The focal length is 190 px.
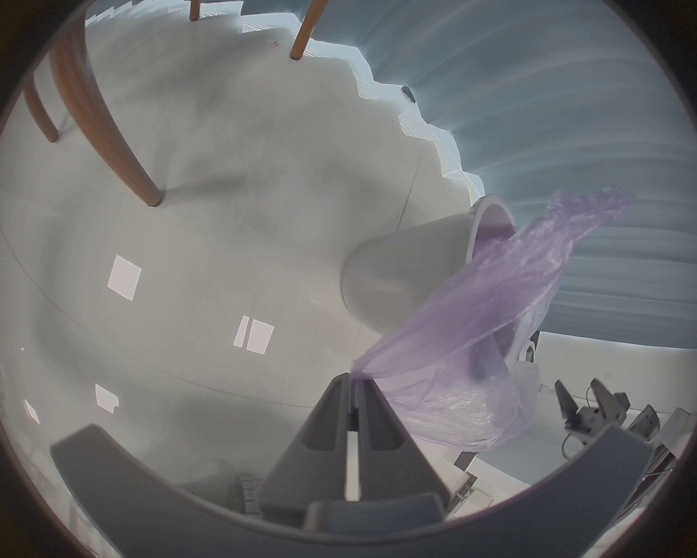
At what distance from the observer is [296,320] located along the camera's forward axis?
0.31m

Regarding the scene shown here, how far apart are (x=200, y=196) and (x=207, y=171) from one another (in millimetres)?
43

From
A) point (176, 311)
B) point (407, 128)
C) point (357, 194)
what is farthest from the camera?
point (407, 128)

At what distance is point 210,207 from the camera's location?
0.23 meters

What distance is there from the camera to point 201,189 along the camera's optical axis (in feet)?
0.73

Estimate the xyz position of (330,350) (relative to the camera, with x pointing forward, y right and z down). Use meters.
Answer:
(0.340, -0.033, 0.131)

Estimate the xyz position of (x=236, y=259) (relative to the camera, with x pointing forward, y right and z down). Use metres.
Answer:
(0.257, -0.168, -0.030)

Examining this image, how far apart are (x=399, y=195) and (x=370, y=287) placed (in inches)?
10.33

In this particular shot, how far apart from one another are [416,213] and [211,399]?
1.894ft

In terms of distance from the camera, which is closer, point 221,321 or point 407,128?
point 221,321

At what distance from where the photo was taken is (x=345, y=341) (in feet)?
1.17

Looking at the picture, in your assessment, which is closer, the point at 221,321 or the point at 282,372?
the point at 221,321

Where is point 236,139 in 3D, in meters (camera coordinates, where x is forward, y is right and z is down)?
(0.237, -0.185, -0.232)

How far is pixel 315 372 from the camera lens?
32.7 cm

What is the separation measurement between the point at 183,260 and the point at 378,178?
395 mm

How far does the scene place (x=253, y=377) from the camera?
0.27 m

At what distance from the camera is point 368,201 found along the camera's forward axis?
1.212ft

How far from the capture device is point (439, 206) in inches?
19.26

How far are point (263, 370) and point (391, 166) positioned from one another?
1.634ft

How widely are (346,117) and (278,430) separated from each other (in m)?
0.66

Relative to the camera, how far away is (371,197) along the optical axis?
1.219ft

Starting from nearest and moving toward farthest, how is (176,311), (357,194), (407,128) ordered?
(176,311) → (357,194) → (407,128)

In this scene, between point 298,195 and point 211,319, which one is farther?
point 298,195
